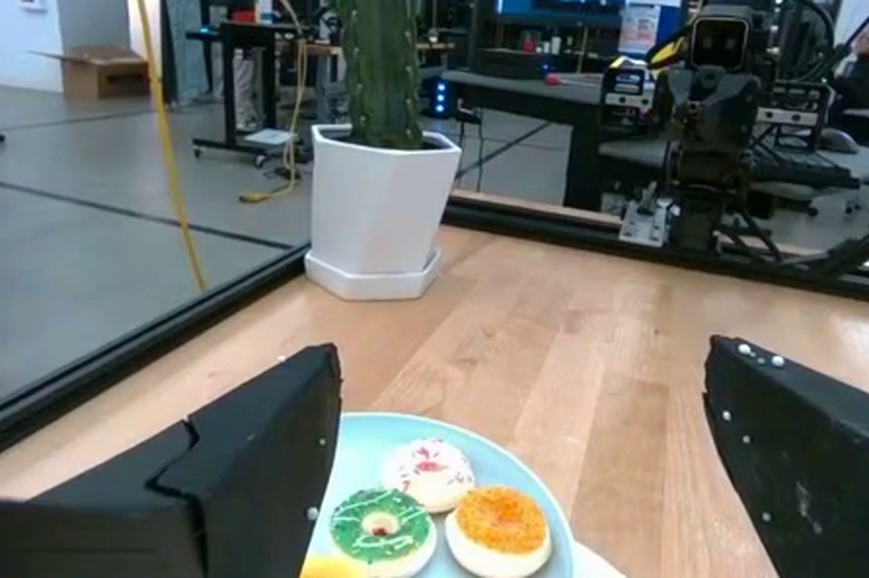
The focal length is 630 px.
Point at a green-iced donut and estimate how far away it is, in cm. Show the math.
Location: (382, 522)
Edges: (332, 526), (431, 526)
Size in pixels = 431 - 332 = 99 px
Real size ≈ 4.6 cm
Distance = focal length · real size / size in pixels = 630 · 4.6 / 99 = 29.3 cm
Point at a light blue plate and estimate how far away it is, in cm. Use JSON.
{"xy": [373, 433], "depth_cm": 36.5}
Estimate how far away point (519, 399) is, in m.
0.438
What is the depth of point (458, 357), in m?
0.487
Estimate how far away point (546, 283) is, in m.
0.646
